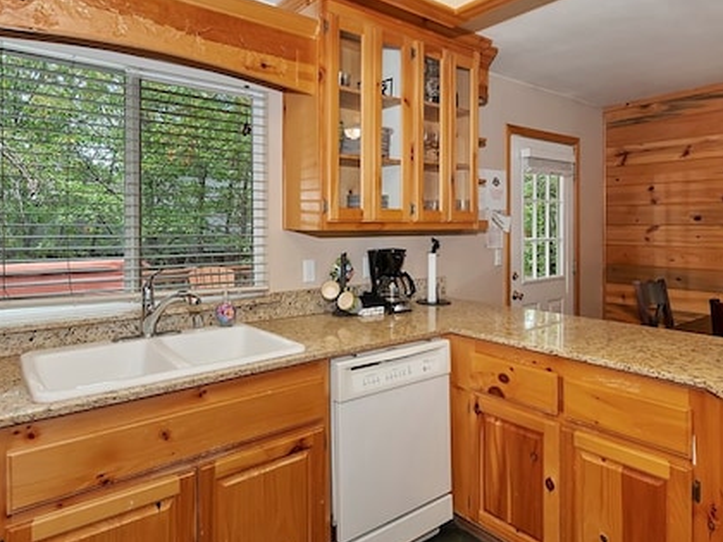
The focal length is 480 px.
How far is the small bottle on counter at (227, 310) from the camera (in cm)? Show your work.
Edges: (225, 290), (225, 326)
Physical size ≈ 15.0 cm
Apparent size = 326 − 290 = 36 px
Distance from the camera = focal length × physical size / apparent size = 480 × 15.0 / 36 = 200.0 cm
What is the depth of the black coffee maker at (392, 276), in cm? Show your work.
Edges: (388, 248), (388, 313)
Physical size ≈ 34.8 cm
Apparent size = 313 − 248 = 65 px
Distance from the camera = focal length × physical size / apparent size = 480 × 34.8 / 65 = 257.0 cm
